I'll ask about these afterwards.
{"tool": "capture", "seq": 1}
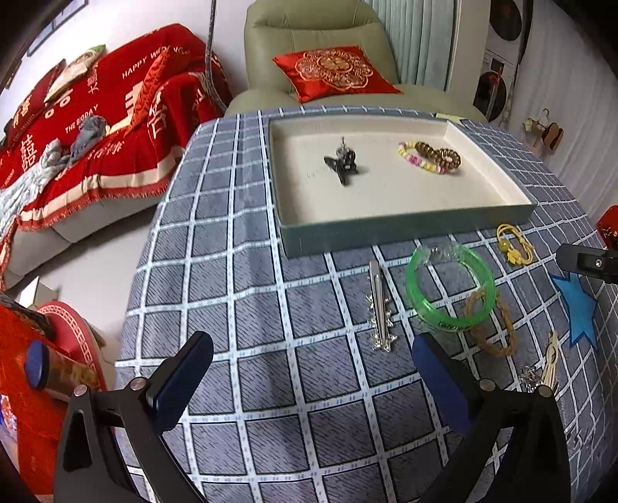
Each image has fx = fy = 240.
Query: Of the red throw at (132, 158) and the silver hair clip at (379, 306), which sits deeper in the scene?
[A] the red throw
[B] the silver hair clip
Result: A
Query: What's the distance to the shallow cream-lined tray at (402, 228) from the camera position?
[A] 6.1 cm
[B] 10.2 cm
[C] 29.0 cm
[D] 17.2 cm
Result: D
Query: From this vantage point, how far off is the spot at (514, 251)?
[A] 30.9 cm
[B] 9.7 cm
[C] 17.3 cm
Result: C
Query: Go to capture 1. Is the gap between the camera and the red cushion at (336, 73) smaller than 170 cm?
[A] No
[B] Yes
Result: B
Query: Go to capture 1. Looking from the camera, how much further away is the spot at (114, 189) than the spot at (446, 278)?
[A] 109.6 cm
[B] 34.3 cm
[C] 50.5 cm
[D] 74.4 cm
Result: C
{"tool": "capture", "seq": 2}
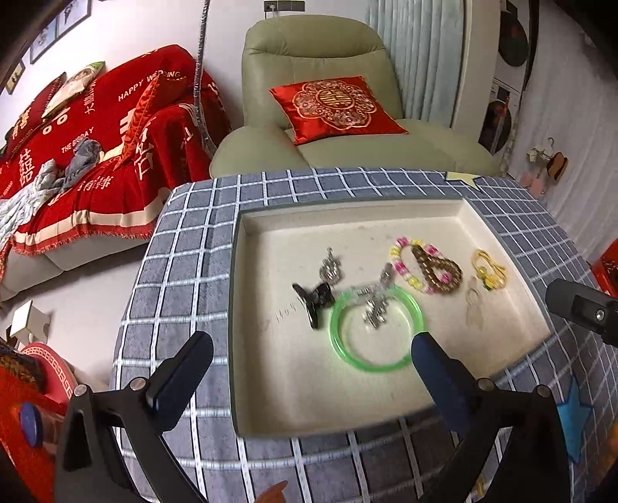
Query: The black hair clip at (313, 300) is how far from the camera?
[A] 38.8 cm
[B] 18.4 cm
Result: B
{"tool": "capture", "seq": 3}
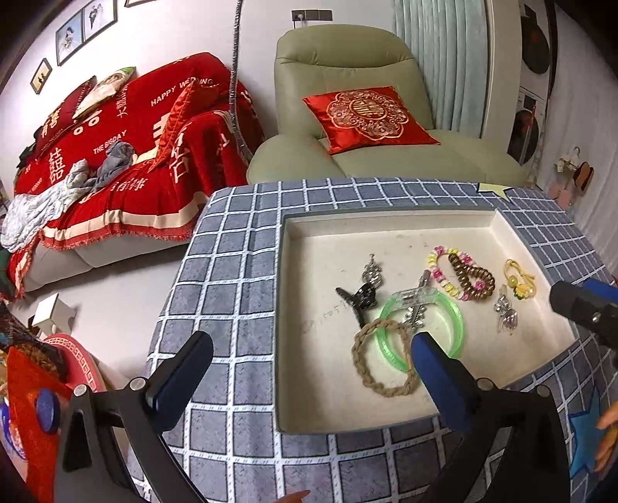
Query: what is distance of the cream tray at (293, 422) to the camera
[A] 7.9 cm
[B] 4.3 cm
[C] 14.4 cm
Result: C
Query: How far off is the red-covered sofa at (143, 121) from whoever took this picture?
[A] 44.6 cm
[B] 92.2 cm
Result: B
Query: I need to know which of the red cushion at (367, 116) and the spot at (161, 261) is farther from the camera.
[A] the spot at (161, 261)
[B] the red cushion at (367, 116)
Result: A
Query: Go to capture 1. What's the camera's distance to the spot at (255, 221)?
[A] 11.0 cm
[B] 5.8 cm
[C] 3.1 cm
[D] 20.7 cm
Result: D
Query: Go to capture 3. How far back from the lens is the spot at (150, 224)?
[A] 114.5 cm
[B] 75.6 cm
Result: B
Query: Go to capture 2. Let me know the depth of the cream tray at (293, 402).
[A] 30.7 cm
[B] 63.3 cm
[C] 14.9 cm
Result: C
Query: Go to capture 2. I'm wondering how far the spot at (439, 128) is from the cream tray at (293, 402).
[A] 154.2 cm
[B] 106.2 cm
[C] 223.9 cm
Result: B
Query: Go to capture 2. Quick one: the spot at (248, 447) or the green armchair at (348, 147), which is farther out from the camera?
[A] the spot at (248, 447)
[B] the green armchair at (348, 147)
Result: B
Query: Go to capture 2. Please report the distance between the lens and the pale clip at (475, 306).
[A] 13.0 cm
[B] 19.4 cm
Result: B
